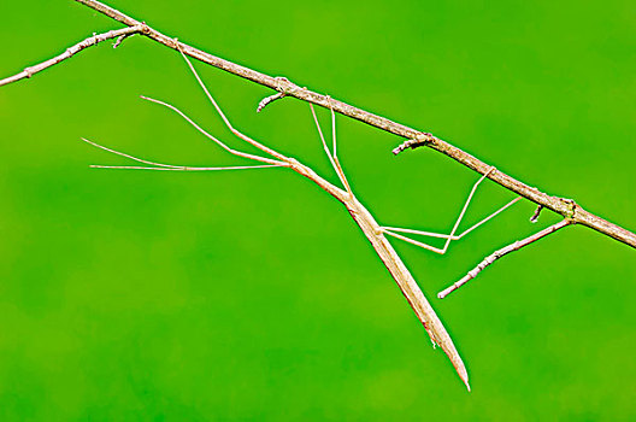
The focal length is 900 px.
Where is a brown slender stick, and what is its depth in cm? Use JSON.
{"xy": [501, 255], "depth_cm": 26.4}
